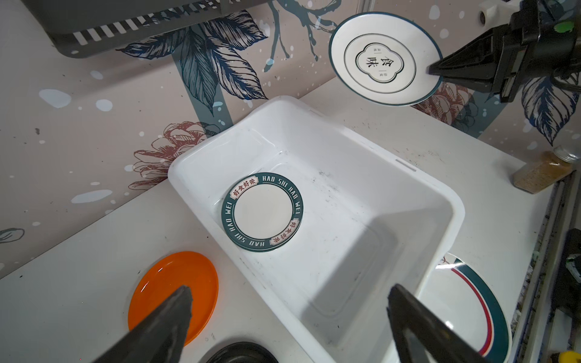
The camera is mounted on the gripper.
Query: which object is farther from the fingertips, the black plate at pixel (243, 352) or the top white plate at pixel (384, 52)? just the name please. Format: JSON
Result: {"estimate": "top white plate"}
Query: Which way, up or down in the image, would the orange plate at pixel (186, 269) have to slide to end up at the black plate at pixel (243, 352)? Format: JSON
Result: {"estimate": "down"}
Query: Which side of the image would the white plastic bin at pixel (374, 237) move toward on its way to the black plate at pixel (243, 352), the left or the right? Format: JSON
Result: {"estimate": "left"}
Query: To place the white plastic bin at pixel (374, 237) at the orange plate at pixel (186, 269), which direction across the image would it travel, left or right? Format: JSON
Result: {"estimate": "left"}
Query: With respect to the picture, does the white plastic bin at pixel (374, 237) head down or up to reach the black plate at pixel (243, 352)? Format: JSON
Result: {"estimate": "down"}
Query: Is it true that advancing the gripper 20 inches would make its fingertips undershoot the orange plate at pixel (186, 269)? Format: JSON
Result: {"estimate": false}
